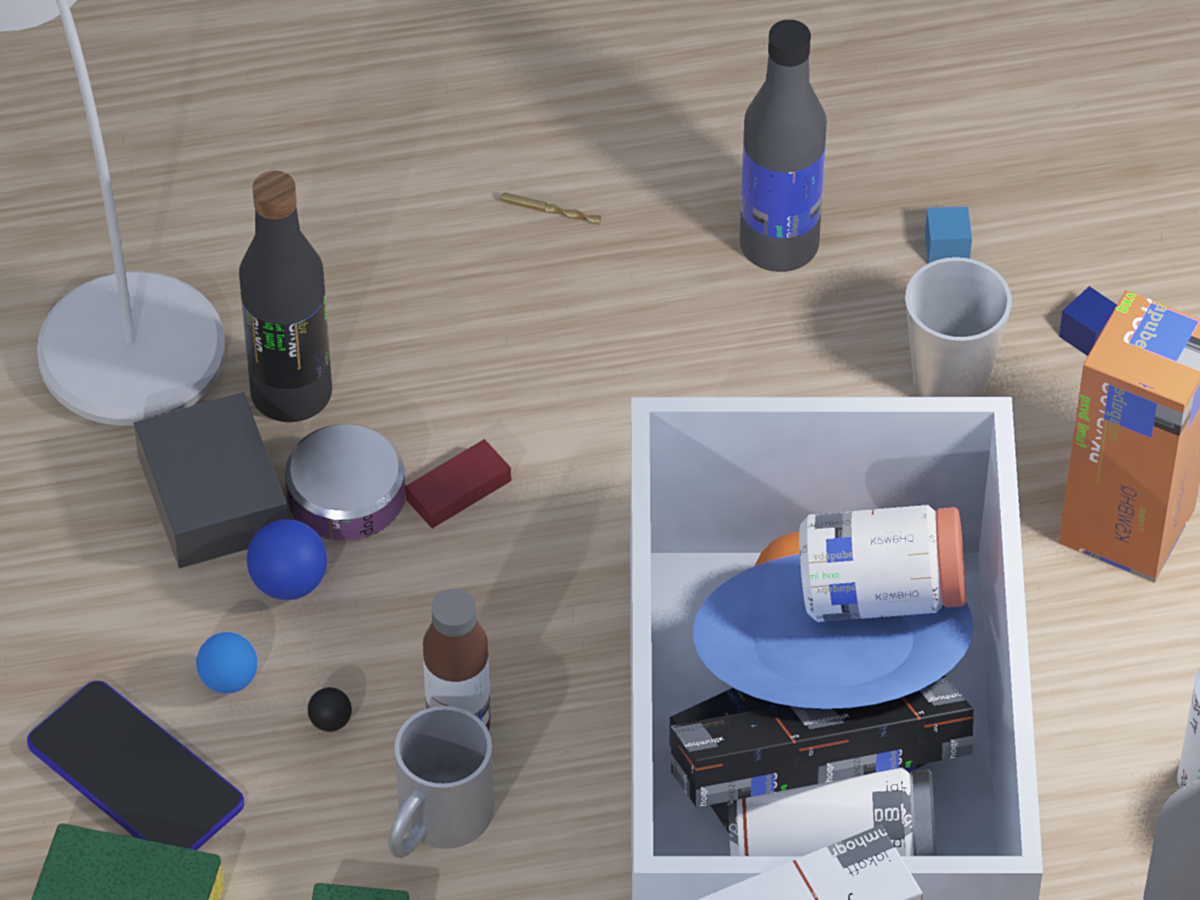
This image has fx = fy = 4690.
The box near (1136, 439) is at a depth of 3.2 meters.
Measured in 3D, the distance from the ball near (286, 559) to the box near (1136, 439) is 0.6 meters.
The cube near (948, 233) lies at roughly 3.5 meters from the camera.
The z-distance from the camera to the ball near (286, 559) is 3.3 meters.
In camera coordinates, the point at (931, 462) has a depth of 3.3 meters.
